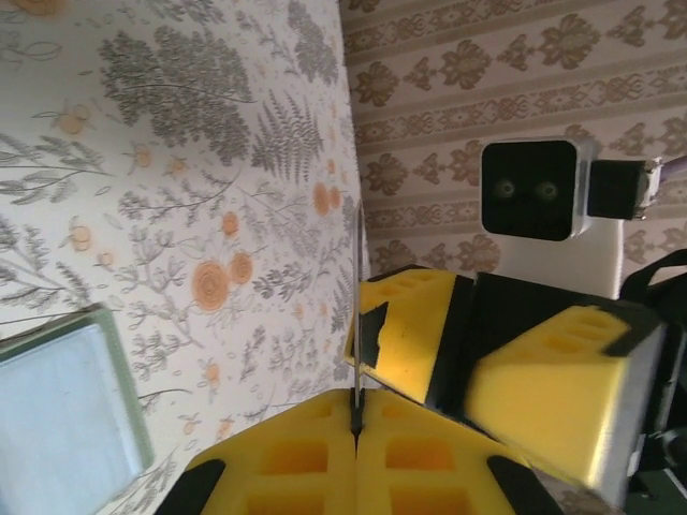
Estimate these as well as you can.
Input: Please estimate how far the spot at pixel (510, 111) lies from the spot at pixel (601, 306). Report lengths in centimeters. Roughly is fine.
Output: Best guess: 52 centimeters.
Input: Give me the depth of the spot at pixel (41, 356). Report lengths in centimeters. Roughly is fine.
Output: About 20 centimeters from the camera.
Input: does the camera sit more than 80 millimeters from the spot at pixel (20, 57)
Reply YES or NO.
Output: YES
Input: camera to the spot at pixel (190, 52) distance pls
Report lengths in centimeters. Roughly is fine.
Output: Its depth is about 31 centimeters.
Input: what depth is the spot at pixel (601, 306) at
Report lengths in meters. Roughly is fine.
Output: I'd say 0.14 meters.
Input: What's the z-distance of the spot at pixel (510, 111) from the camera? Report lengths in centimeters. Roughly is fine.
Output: Around 59 centimeters.
